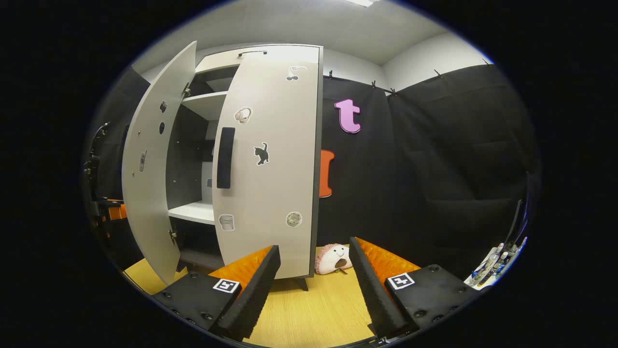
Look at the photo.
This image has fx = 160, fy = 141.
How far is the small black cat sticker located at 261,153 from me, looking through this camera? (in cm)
37.5 cm.

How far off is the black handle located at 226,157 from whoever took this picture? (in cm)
31.1 cm.

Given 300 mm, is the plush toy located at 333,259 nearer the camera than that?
Nope.

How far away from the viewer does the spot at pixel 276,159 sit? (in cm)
38.8 cm.

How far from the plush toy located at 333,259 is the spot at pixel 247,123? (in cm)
68.6 cm.

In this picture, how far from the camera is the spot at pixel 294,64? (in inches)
15.7 in.

